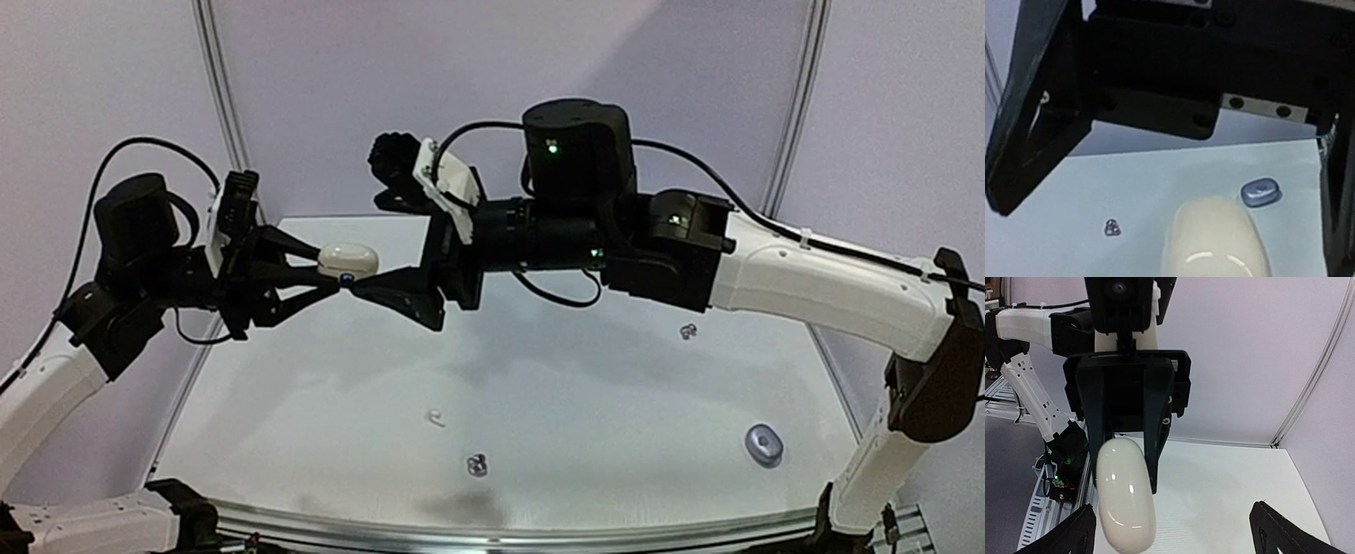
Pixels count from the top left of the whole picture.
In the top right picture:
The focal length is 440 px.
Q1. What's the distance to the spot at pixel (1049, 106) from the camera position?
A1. 16.5 centimetres

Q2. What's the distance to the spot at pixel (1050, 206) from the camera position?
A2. 81.8 centimetres

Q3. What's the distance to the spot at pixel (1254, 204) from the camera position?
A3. 69.7 centimetres

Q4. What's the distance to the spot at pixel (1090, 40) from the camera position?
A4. 16.4 centimetres

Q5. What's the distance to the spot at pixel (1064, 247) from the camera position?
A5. 70.3 centimetres

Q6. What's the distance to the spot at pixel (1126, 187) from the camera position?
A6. 83.0 centimetres

